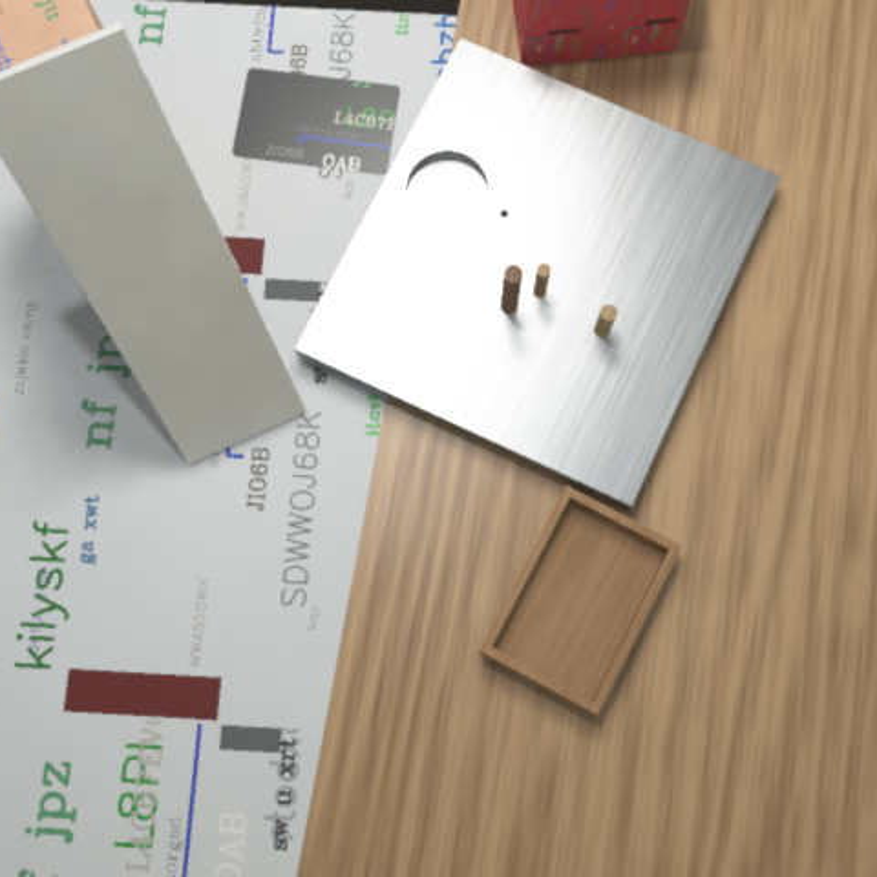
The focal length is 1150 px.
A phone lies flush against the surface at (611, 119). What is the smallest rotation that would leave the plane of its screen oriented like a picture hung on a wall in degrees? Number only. 90
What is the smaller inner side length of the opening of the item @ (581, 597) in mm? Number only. 55
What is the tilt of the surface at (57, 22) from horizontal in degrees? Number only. 0
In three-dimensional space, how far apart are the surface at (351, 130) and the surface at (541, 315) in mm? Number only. 152
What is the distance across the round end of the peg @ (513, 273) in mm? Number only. 9
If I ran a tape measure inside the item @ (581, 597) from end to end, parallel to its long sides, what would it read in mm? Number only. 83
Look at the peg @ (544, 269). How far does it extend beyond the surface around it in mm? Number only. 31
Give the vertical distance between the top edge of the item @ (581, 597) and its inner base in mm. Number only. 12
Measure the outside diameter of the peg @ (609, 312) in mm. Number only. 8
